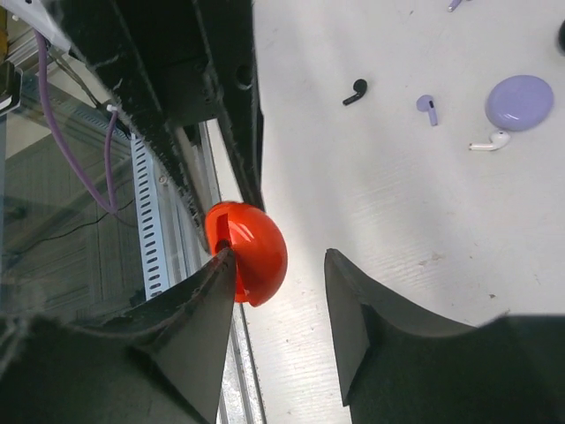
Whether the white earbud seen at (499, 137) is to the gripper's right.
Answer: Yes
What lateral correction lines the TCP up with the black earbud seen at (359, 86) in millimeters?
Answer: Right by 82mm
distance left right from fingers to the purple earbud seen at (425, 103) in millimeters?
Answer: Right by 139mm
Is the purple earbud seen at (425, 103) beyond where the jaws end up after a 300mm advance along their pointing direction?
Answer: No
